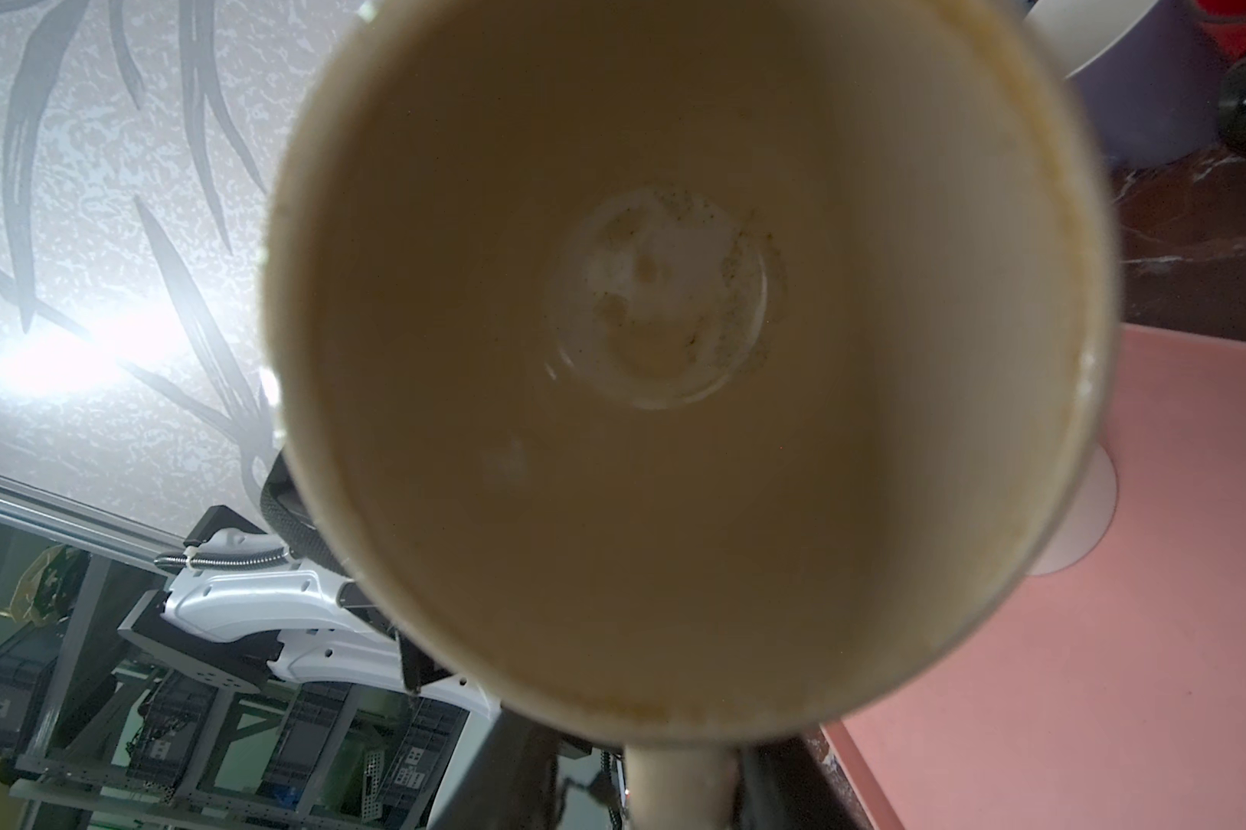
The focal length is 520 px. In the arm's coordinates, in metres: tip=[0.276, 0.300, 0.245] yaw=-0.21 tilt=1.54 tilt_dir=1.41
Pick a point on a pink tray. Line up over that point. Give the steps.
Pink tray: at (1167, 687)
Where the gripper would land: below the picture
Gap right in the picture ≈ 0.012 m
Gap up in the picture ≈ 0.062 m
Picture right, in the arm's axes = (cos(yaw), sin(yaw)) = (cos(-0.21), sin(-0.21)) = (0.978, -0.208)
Picture up, in the arm's axes = (-sin(yaw), cos(yaw)) = (0.208, 0.978)
Move = gap right · picture right + gap up · picture up = 0.012 · (0.978, -0.208) + 0.062 · (0.208, 0.978) = (0.025, 0.058) m
Goal = tip + move = (0.276, 0.300) + (0.025, 0.058) = (0.301, 0.358) m
Length of the move = √(0.025² + 0.058²) = 0.063 m
Lined up before moving (within 0.02 m)? 0.063 ≥ 0.02, so no
